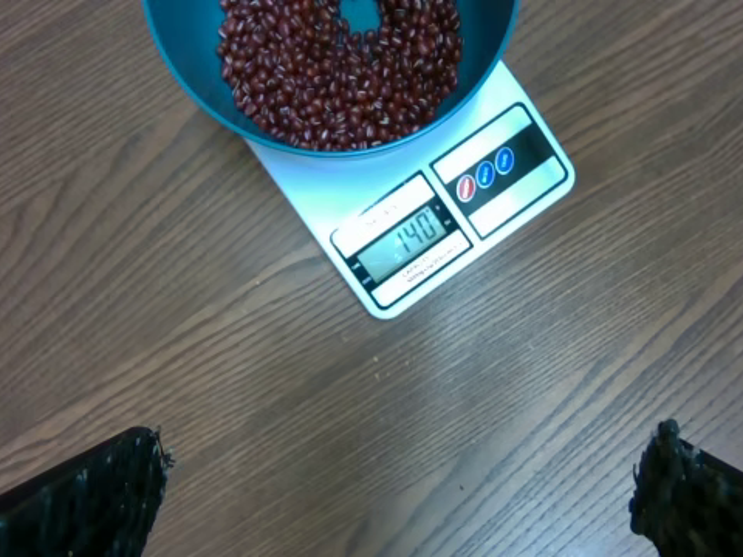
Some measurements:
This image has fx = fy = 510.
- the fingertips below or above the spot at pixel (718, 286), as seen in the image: below
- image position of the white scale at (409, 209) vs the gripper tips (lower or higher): higher
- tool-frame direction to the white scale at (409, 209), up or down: down
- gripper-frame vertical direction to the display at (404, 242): down
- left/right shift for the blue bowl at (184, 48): 4.2 in left
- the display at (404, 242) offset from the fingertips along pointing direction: 8.3 in
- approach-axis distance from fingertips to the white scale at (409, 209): 8.6 in
